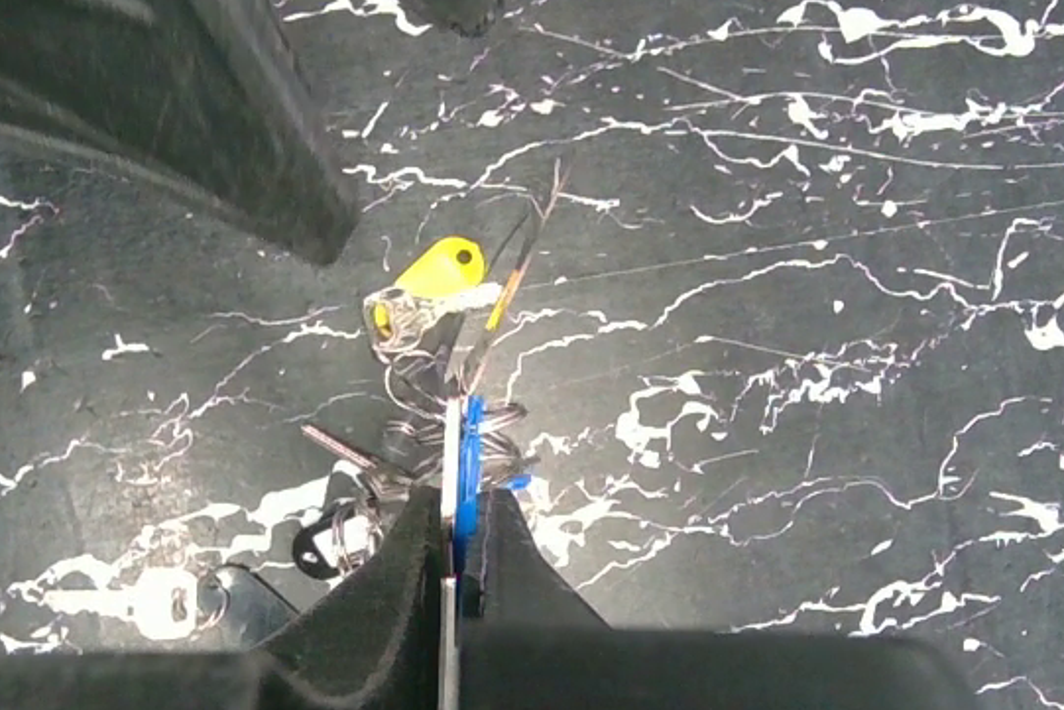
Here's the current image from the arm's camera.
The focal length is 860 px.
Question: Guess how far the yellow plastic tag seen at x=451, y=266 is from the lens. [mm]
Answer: 328 mm

